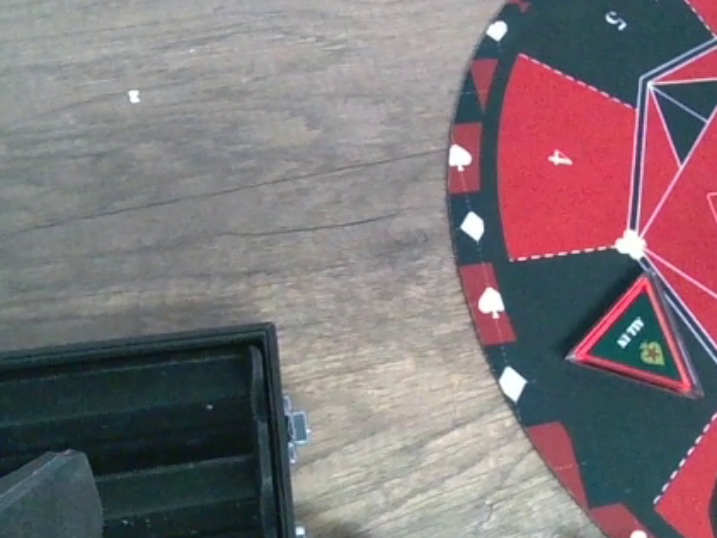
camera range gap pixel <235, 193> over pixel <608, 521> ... 5cm.
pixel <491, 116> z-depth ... 38cm.
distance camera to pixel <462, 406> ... 32cm.
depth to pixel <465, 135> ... 37cm.
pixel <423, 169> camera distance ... 36cm.
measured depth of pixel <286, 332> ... 33cm.
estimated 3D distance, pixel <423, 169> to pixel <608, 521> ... 20cm.
